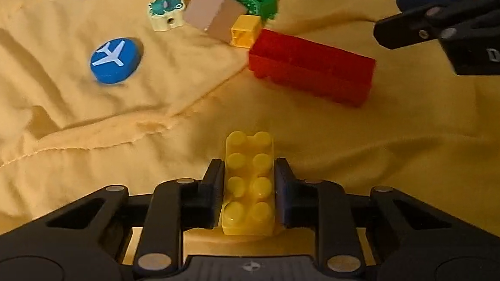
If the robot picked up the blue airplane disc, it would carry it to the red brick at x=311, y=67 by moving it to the right in the frame.
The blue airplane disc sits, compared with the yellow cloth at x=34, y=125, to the right in the photo.
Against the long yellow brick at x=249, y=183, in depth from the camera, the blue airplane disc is farther.
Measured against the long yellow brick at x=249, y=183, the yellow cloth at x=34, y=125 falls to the left in the image.
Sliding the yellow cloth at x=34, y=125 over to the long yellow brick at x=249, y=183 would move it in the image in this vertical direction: down.
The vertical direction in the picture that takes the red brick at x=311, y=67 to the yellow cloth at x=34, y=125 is down.
